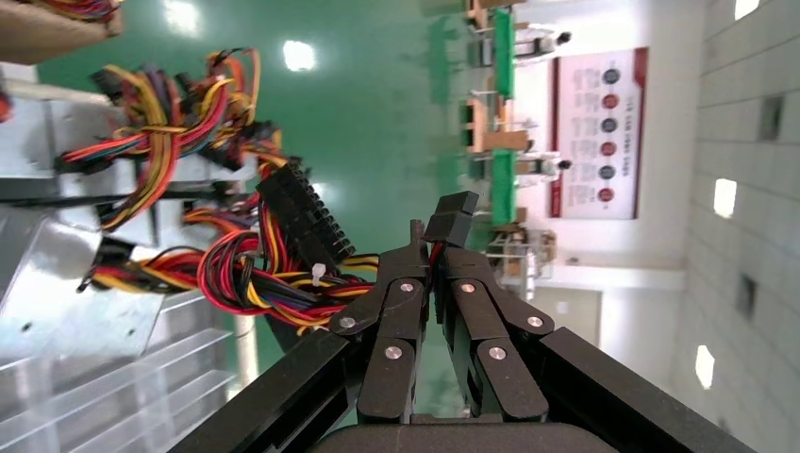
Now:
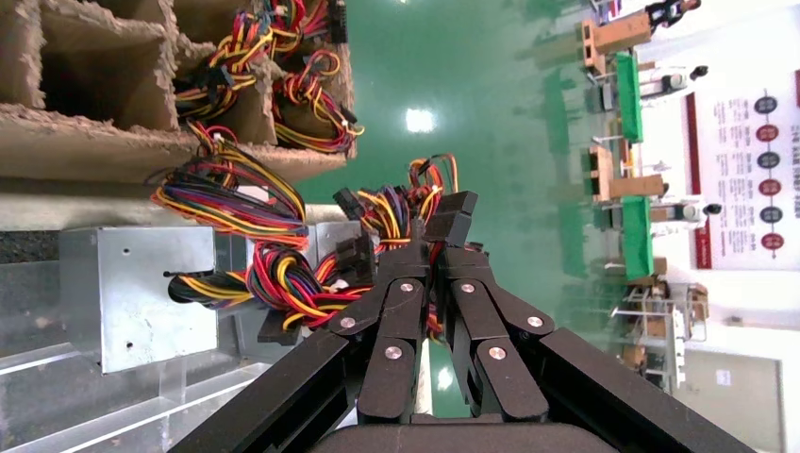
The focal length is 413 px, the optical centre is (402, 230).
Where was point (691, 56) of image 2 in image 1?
[559, 22]
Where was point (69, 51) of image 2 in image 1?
out of view
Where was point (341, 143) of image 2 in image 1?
[95, 9]
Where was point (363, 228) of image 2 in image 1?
[127, 117]
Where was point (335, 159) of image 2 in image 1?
[86, 27]
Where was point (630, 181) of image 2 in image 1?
[501, 136]
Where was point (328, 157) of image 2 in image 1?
[75, 23]
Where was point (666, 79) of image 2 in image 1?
[537, 41]
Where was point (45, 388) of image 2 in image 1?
out of view
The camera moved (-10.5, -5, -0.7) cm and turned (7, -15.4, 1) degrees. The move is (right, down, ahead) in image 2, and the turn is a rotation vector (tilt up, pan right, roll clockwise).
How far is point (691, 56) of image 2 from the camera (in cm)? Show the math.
Match in image 1: (559, 22)
Lens distortion: small
Without the rotation = (559, 22) rotated by (-7, 15.4, -1) degrees = (686, 53)
Disparity in x = 686 − 691 = -5 px, too small to triangulate
Depth by eye ≈ 565.8 cm
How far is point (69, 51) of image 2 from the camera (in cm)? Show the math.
Match in image 1: out of view, so can't triangulate
Depth by eye ≈ 34.0 cm
